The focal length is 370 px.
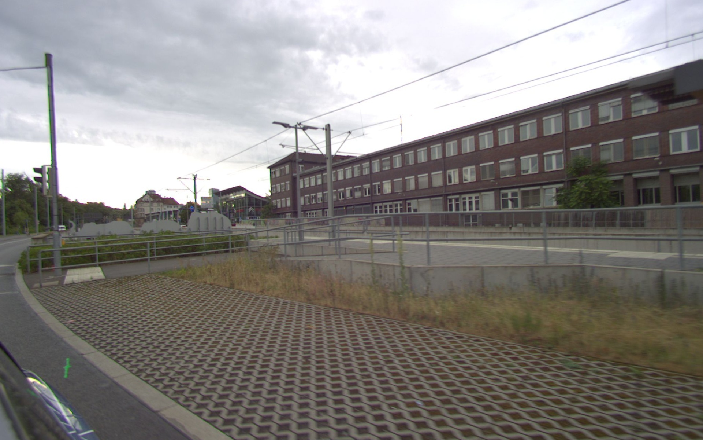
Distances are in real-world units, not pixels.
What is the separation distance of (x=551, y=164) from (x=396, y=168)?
21947 mm

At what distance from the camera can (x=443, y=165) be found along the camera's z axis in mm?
51339

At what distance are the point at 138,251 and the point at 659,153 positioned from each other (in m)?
40.6

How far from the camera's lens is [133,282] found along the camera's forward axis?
30.4 feet

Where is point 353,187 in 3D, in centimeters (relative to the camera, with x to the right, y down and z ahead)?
(140, -567, 6842)

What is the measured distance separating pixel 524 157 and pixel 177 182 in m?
41.3

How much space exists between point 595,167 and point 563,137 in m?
4.43

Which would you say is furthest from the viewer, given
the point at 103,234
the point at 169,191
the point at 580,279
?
the point at 169,191

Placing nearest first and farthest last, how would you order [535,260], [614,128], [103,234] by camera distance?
1. [535,260]
2. [103,234]
3. [614,128]

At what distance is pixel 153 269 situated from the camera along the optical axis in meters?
11.5

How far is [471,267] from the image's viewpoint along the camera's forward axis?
6.04 m

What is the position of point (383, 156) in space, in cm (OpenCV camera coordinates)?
(621, -1013, 6122)

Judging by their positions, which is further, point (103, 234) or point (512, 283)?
point (103, 234)

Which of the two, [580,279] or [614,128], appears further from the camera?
[614,128]

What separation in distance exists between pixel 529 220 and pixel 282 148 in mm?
32881

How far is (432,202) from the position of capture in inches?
2093

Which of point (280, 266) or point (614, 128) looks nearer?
point (280, 266)

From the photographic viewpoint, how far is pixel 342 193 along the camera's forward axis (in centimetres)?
7134

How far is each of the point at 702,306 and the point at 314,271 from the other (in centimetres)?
637

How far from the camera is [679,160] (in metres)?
31.1

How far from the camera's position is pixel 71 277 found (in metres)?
10.6

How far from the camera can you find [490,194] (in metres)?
45.7

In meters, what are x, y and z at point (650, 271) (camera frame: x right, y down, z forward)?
(4.40, 0.74, 5.28)
